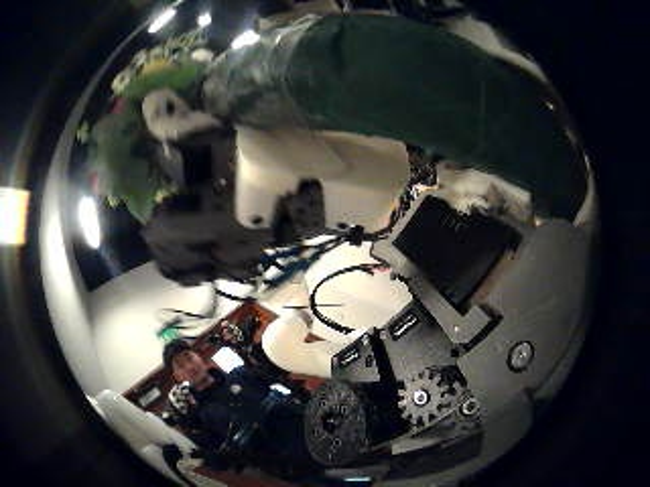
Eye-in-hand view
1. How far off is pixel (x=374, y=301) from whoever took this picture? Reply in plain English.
The estimated depth of pixel (x=374, y=301) from the camera is 201 cm.
